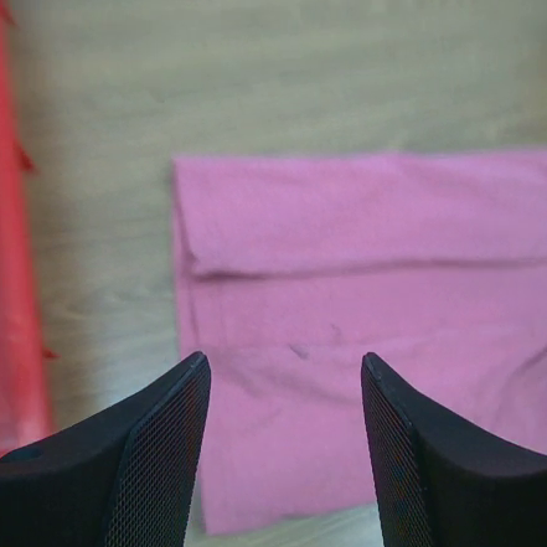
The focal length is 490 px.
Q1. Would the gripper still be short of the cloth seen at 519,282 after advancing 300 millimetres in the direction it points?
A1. No.

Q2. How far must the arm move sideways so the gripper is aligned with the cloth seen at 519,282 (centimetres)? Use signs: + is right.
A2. +19.1

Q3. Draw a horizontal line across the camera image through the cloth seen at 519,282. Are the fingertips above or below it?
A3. Below.

